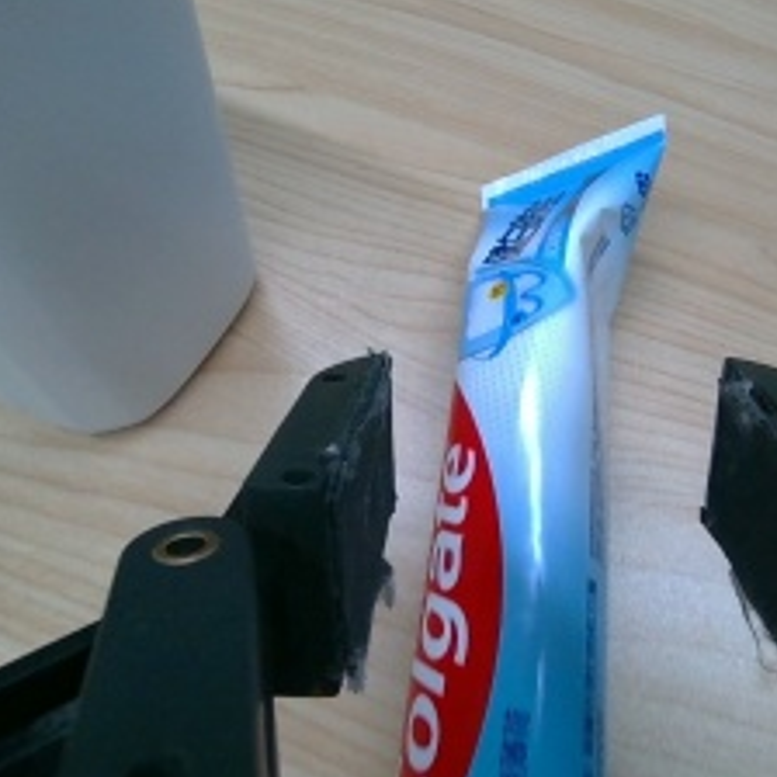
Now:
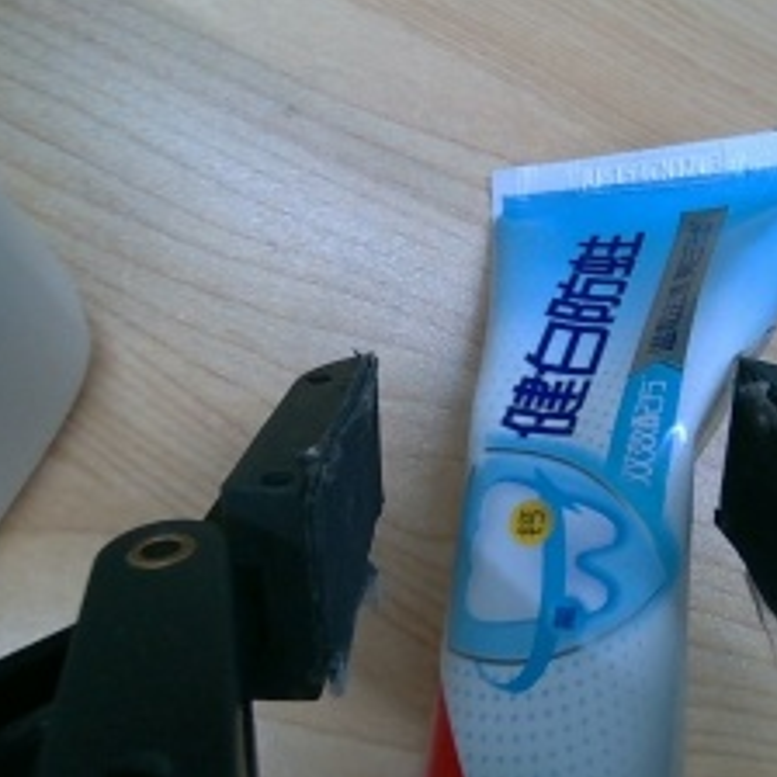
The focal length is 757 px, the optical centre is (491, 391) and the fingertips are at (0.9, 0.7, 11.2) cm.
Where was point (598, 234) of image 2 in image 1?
[538, 199]
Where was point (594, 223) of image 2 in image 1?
[537, 196]
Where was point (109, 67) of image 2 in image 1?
[259, 153]
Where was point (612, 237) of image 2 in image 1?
[546, 198]
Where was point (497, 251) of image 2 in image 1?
[482, 227]
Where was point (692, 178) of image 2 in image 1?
[587, 160]
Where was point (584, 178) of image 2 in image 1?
[531, 176]
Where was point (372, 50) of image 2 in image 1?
[407, 136]
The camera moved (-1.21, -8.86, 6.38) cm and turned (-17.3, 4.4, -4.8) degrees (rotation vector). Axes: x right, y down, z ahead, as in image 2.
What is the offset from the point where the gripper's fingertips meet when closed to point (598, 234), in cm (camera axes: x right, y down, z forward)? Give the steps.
In image 1: (538, 199)
Lens distortion: small
Without the rotation = (538, 199) rotated by (17.3, -4.4, 4.8) degrees = (510, -69)
Parallax in y = -69 - 234 = -303 px
Pixels from centre = -69 - 391 = -460 px
Depth = (focal length * move down - pixels from centre * move ahead) / parallax = (757 * (-8.86) - (-460) * 6.38) / (-303) = (-6707.02 - (-2934.8)) / (-303) = -3772.22 / (-303) = 12.4 cm
Right of the camera = (x - centre x) * depth / focal length = (598 - 491) * 12.4 / 757 = 1.8 cm
Down from the camera = (y - centre y) * depth / focal length = (234 - 391) * 12.4 / 757 = -2.6 cm
From the fingertips = (right, down, depth) - fingertips = (1.8, -2.6, 12.4) - (0.9, 0.7, 11.2) = (0.9, -3.3, 1.2) cm
If I closed now, would that point be between the fingertips? no
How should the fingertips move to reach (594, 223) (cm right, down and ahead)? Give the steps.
In image 1: (537, 196)
Lens distortion: small
Without the rotation = (537, 196) rotated by (17.3, -4.4, 4.8) degrees = (510, -73)
Parallax in y = -73 - 223 = -296 px
Pixels from centre = -73 - 391 = -464 px
Depth = (focal length * move down - pixels from centre * move ahead) / parallax = (757 * (-8.86) - (-464) * 6.38) / (-296) = (-6707.02 - (-2960.32)) / (-296) = -3746.7 / (-296) = 12.7 cm
Right of the camera = (x - centre x) * depth / focal length = (594 - 491) * 12.7 / 757 = 1.7 cm
Down from the camera = (y - centre y) * depth / focal length = (223 - 391) * 12.7 / 757 = -2.8 cm
From the fingertips = (right, down, depth) - fingertips = (1.7, -2.8, 12.7) - (0.9, 0.7, 11.2) = (0.8, -3.5, 1.5) cm
If I closed now, would that point be between the fingertips? no
